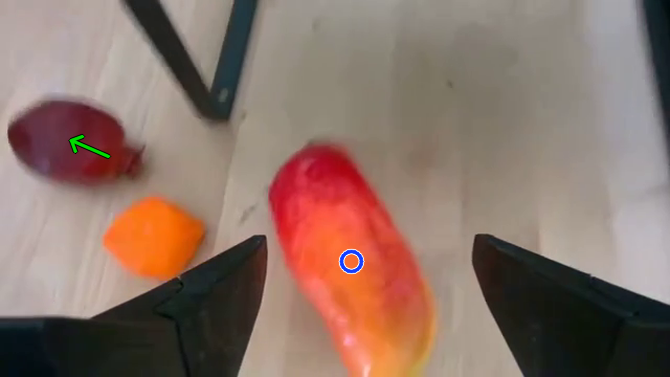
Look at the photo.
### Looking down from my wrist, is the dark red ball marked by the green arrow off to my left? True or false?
true

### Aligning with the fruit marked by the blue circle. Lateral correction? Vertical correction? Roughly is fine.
4 mm to the left and 20 mm down, roughly.

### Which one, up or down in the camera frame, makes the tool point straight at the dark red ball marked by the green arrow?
The gripper should go up.

